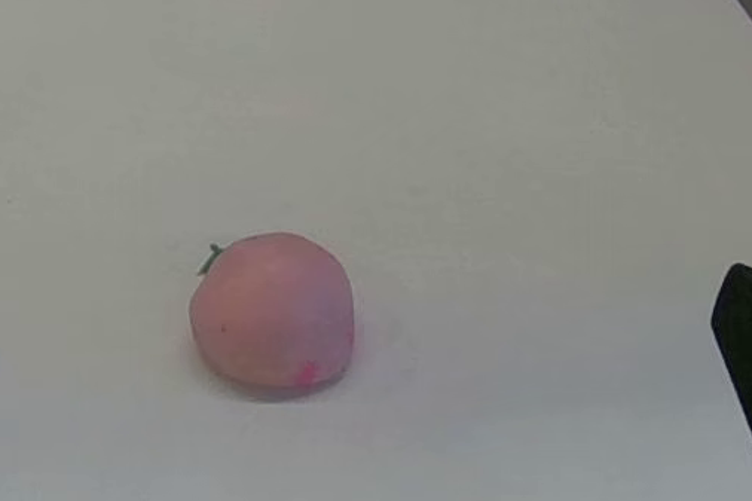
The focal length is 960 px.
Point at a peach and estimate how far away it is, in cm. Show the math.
Position in the image: (274, 311)
Edges: (189, 310), (352, 310)
Size in pixels = 352 - 189 = 163 px
Real size ~ 5.8 cm
Distance = focal length * real size / size in pixels = 960 * 5.8 / 163 = 34.2 cm
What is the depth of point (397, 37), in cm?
54.8
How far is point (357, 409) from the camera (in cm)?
34.1
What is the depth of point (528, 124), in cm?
47.7
